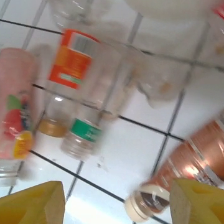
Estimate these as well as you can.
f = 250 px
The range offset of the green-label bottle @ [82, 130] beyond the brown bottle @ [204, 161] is 7.1 centimetres.
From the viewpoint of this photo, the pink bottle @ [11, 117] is 35.0 centimetres away.
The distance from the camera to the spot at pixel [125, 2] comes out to 38.1 centimetres.
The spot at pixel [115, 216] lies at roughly 32.0 centimetres from the camera.
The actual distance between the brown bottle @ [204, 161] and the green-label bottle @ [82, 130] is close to 14.7 centimetres.
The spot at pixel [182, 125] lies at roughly 31.1 centimetres from the camera.
